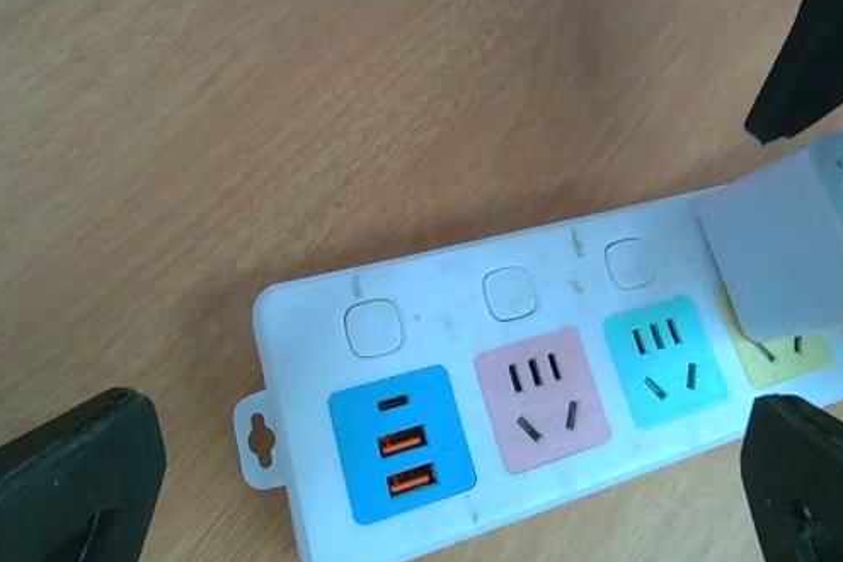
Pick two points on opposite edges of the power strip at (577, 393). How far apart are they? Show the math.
True size ≈ 7.6 cm
Opposite edges: (518, 232), (611, 485)
Apparent size = √((611 - 518)² + (485 - 232)²) = 270 px
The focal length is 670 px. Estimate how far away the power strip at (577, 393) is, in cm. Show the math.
Distance from the camera = focal length · true size / apparent size = 670 · 7.6 / 270 = 18.9 cm
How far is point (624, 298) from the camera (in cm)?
20.6
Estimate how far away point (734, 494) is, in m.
0.22
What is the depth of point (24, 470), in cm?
6.7
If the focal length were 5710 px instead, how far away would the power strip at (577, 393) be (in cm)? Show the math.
Distance from the camera = focal length · true size / apparent size = 5710 · 7.6 / 270 = 160.7 cm
